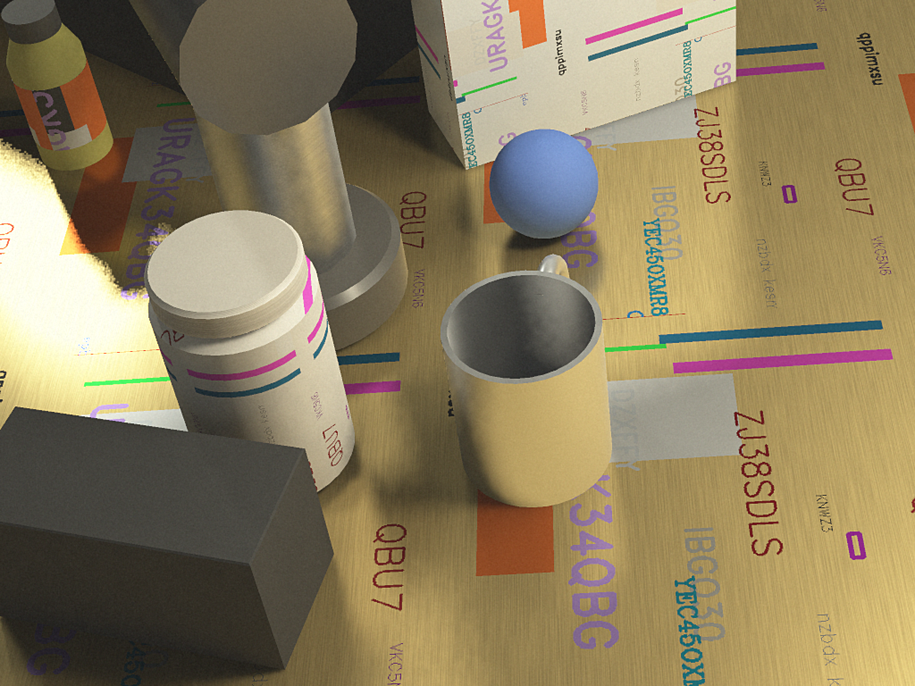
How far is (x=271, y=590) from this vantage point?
2.149 feet

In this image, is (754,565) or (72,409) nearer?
(754,565)

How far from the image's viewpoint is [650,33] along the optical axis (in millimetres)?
890

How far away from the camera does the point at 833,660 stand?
0.65m

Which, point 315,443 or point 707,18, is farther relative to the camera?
point 707,18

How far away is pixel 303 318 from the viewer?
68.2 cm

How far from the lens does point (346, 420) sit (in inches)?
29.32

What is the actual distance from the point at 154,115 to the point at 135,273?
0.472ft

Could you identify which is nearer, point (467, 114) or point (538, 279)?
point (538, 279)

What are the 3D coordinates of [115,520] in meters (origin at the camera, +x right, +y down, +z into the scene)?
(-0.138, 0.072, 0.656)

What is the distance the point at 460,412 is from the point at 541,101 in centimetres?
25.0

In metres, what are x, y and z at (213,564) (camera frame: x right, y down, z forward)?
(-0.096, 0.087, 0.638)

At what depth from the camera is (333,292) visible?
2.605 ft

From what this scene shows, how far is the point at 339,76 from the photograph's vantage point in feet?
2.37

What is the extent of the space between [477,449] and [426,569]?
5.7 cm

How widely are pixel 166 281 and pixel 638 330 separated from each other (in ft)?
0.80

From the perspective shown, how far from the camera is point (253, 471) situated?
666 millimetres

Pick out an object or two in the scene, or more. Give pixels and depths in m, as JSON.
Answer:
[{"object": "jar", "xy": [249, 337], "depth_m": 0.671}, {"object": "bottle", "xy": [54, 87], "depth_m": 0.910}]
